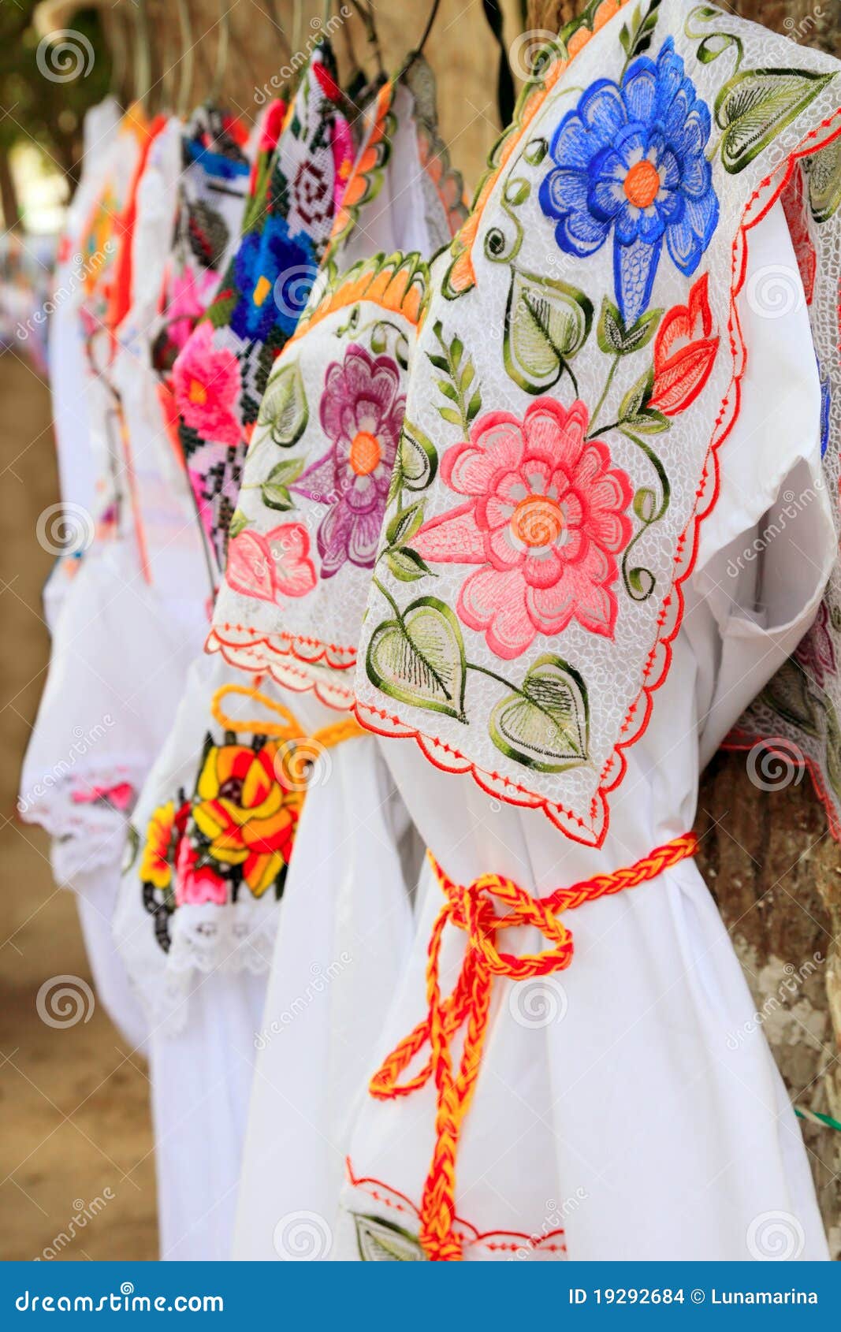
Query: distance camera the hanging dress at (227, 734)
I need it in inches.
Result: 55.3
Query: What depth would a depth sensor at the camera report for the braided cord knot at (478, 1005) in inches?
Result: 41.7
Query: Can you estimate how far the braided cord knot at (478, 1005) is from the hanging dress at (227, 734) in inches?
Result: 15.9
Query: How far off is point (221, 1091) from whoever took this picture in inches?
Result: 57.2
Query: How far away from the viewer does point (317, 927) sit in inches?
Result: 48.0
